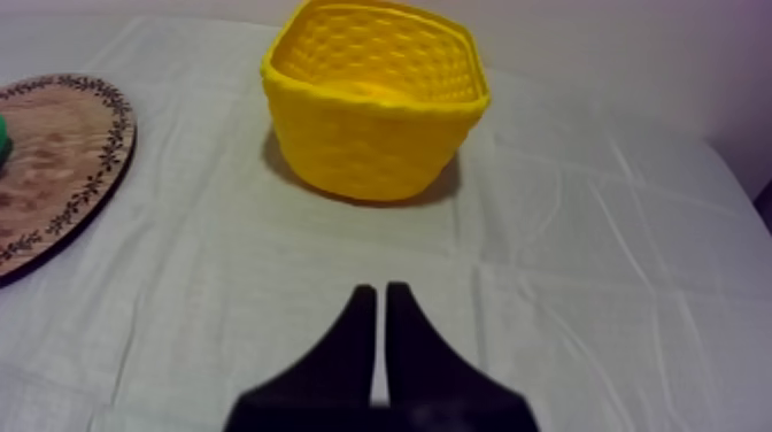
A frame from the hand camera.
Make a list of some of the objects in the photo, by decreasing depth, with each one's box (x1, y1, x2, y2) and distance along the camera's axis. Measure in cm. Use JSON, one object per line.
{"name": "white tablecloth", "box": [0, 17, 772, 432], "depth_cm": 39.6}
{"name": "round wooden board", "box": [0, 75, 136, 287], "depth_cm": 35.2}
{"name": "yellow plastic basket", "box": [261, 0, 491, 201], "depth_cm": 29.5}

